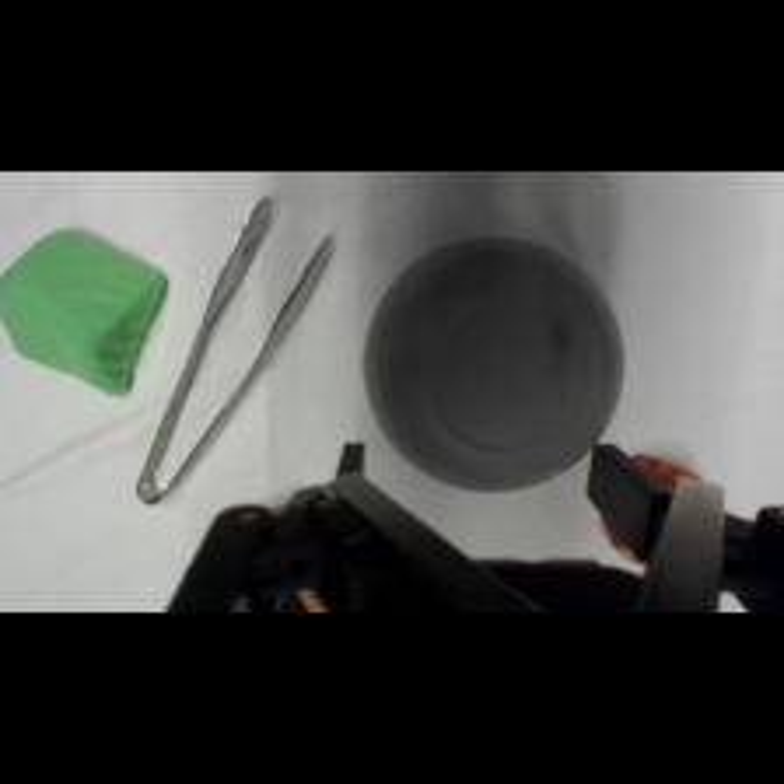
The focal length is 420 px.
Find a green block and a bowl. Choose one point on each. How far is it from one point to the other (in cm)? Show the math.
Green block: at (82, 309), depth ≈ 26.5 cm
Bowl: at (495, 362), depth ≈ 23.8 cm
Gap in the image plane ≈ 25.4 cm
Depth gap = 26.5 - 23.8 = 2.7 cm
Straight-line distance = √(gap in the image plane² + depth gap²) = √(25.4² + 2.7²) = 25.5 cm
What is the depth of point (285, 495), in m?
0.32
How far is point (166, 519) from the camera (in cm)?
33.0
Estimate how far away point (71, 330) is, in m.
0.26
